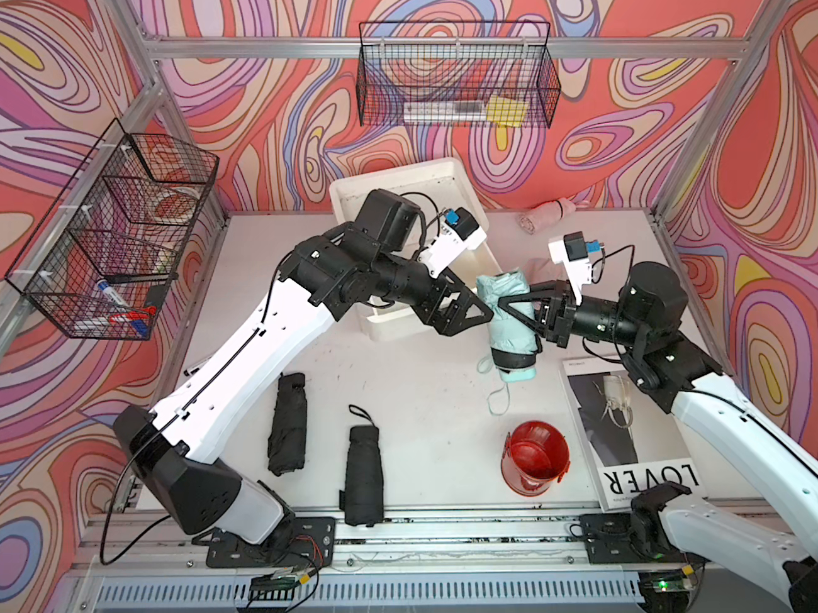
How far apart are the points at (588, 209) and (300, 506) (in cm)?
98.8
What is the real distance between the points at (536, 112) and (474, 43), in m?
0.186
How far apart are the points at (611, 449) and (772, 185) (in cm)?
58.1
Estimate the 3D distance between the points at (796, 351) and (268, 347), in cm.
90.1
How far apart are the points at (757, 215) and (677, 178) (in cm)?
27.8
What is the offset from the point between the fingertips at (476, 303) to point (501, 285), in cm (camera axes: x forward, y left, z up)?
-2.0, -3.2, 2.7
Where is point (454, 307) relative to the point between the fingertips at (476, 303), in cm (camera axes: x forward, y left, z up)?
-9.0, 3.8, 0.5
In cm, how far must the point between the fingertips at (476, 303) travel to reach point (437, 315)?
10.1
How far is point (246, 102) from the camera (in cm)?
102.4
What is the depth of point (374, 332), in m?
0.796
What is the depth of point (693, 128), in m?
1.076
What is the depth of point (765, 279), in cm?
89.5
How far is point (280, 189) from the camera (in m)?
1.210
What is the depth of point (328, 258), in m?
0.499
